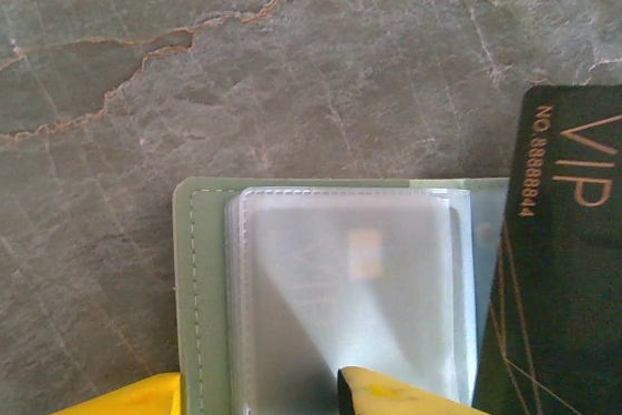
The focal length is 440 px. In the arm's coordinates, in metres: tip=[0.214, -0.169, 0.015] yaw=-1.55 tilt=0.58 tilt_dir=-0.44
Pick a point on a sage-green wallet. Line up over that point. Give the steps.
Sage-green wallet: pixel (202, 198)
Where the gripper would land: (267, 393)
Error right in the image ~ -0.013 m
Error up in the image ~ 0.042 m
Image right, in the arm's axes = (cos(yaw), sin(yaw)) = (cos(-1.55), sin(-1.55)) = (0.021, -1.000)
Image up, in the arm's axes = (-sin(yaw), cos(yaw)) = (1.000, 0.021)
Move = error right * image right + error up * image up = -0.013 * (0.021, -1.000) + 0.042 * (1.000, 0.021) = (0.042, 0.014) m
New position = tip + move = (0.214, -0.169) + (0.042, 0.014) = (0.256, -0.155) m
Length of the move = sqrt(0.042**2 + 0.014**2) = 0.044 m
Already lined up (within 0.02 m)? 0.044 >= 0.02, so no
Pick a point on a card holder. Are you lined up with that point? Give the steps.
Card holder: pixel (347, 275)
Where the gripper would land: (267, 393)
Error right in the image ~ 0.017 m
Error up in the image ~ 0.025 m
Image right, in the arm's axes = (cos(yaw), sin(yaw)) = (cos(-1.55), sin(-1.55)) = (0.021, -1.000)
Image up, in the arm's axes = (-sin(yaw), cos(yaw)) = (1.000, 0.021)
Move = error right * image right + error up * image up = 0.017 * (0.021, -1.000) + 0.025 * (1.000, 0.021) = (0.025, -0.016) m
New position = tip + move = (0.214, -0.169) + (0.025, -0.016) = (0.239, -0.185) m
Length of the move = sqrt(0.025**2 + (-0.016)**2) = 0.030 m
Lined up (within 0.02 m)? 0.030 >= 0.02, so no
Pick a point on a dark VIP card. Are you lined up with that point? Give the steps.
Dark VIP card: pixel (549, 377)
Where the gripper would land: (267, 393)
Error right in the image ~ 0.057 m
Error up in the image ~ 0.003 m
Image right, in the arm's axes = (cos(yaw), sin(yaw)) = (cos(-1.55), sin(-1.55)) = (0.021, -1.000)
Image up, in the arm's axes = (-sin(yaw), cos(yaw)) = (1.000, 0.021)
Move = error right * image right + error up * image up = 0.057 * (0.021, -1.000) + 0.003 * (1.000, 0.021) = (0.004, -0.057) m
New position = tip + move = (0.214, -0.169) + (0.004, -0.057) = (0.218, -0.226) m
Length of the move = sqrt(0.004**2 + (-0.057)**2) = 0.057 m
Lined up (within 0.02 m)? 0.057 >= 0.02, so no
